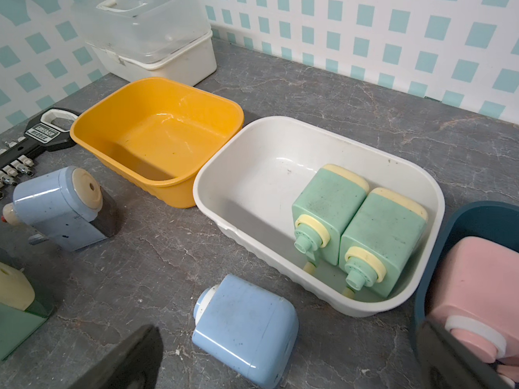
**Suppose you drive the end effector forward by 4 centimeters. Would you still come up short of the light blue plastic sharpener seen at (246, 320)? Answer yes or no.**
Yes

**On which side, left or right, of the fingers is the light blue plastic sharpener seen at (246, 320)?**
Should be left.

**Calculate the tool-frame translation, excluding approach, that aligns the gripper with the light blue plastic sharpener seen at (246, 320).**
It's 3.0 centimeters to the left and 7.1 centimeters down.

